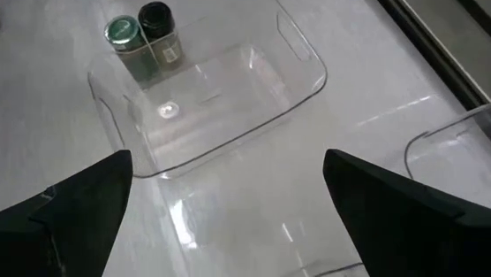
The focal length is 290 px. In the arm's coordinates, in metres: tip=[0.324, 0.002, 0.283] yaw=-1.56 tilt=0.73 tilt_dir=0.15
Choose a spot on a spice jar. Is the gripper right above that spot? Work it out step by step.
Spice jar: at (154, 14)
Where the gripper would land: (242, 210)
Offset right in the image ~ -0.101 m
Offset up in the image ~ 0.234 m
Image right, in the arm's axes = (cos(yaw), sin(yaw)) = (cos(-1.56), sin(-1.56)) = (0.011, -1.000)
Image up, in the arm's axes = (-sin(yaw), cos(yaw)) = (1.000, 0.011)
Move = offset right * image right + offset up * image up = -0.101 * (0.011, -1.000) + 0.234 * (1.000, 0.011) = (0.233, 0.104) m
Target = tip + move = (0.324, 0.002) + (0.233, 0.104) = (0.557, 0.106) m
Distance to move = sqrt(0.233**2 + 0.104**2) = 0.255 m
Lined up (within 0.02 m)? 0.255 >= 0.02, so no
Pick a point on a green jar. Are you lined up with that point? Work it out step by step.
Green jar: at (124, 36)
Where the gripper would land: (242, 210)
Offset right in the image ~ -0.138 m
Offset up in the image ~ 0.200 m
Image right, in the arm's axes = (cos(yaw), sin(yaw)) = (cos(-1.56), sin(-1.56)) = (0.011, -1.000)
Image up, in the arm's axes = (-sin(yaw), cos(yaw)) = (1.000, 0.011)
Move = offset right * image right + offset up * image up = -0.138 * (0.011, -1.000) + 0.200 * (1.000, 0.011) = (0.198, 0.140) m
Target = tip + move = (0.324, 0.002) + (0.198, 0.140) = (0.522, 0.142) m
Distance to move = sqrt(0.198**2 + 0.140**2) = 0.242 m
Lined up (within 0.02 m)? 0.242 >= 0.02, so no
